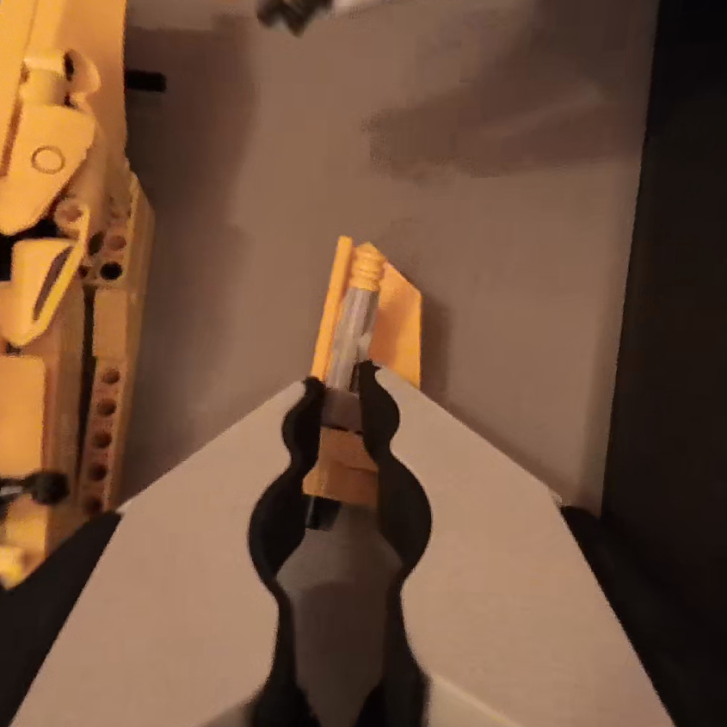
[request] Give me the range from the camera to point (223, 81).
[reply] 21.1 centimeters
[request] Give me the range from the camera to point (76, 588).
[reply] 7.9 centimeters
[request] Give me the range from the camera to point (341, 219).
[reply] 19.5 centimeters
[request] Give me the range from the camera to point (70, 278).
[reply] 15.3 centimeters
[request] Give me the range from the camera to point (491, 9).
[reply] 22.4 centimeters
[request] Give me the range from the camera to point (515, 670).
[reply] 7.0 centimeters
